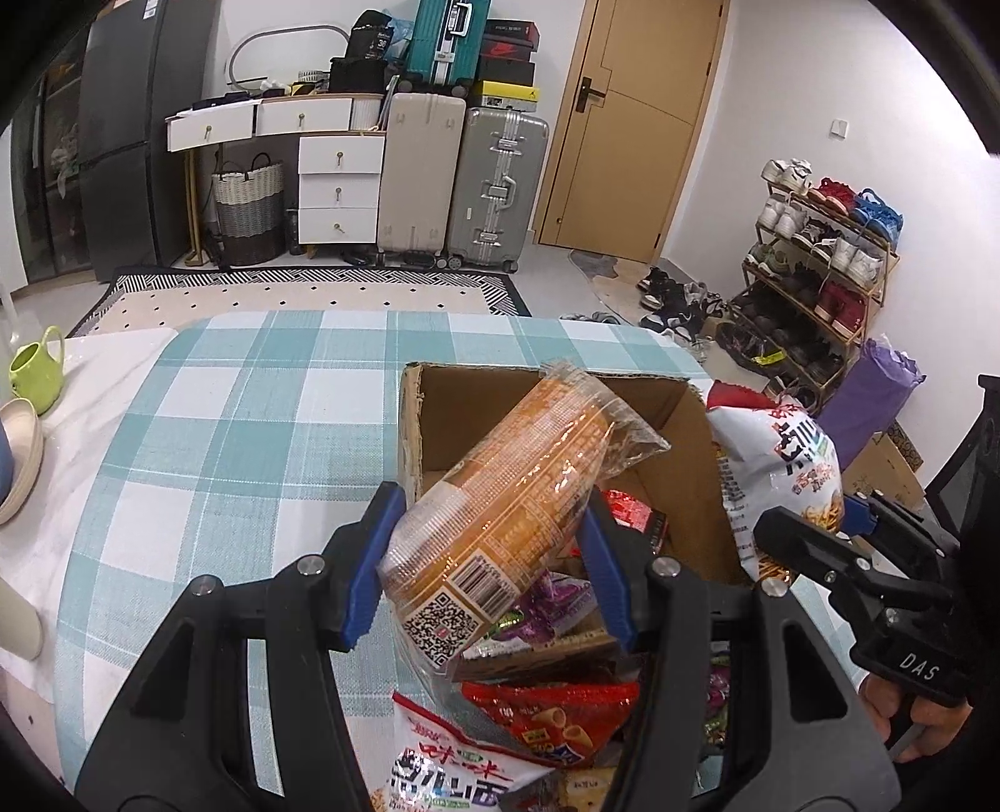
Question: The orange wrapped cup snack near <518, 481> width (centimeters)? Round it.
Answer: Around 4 cm, I'd say.

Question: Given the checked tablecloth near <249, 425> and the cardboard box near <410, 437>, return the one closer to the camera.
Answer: The cardboard box is closest.

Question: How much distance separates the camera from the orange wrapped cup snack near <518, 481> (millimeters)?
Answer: It's about 110 mm away.

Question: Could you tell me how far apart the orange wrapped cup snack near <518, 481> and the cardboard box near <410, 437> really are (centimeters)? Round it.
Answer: About 10 cm.

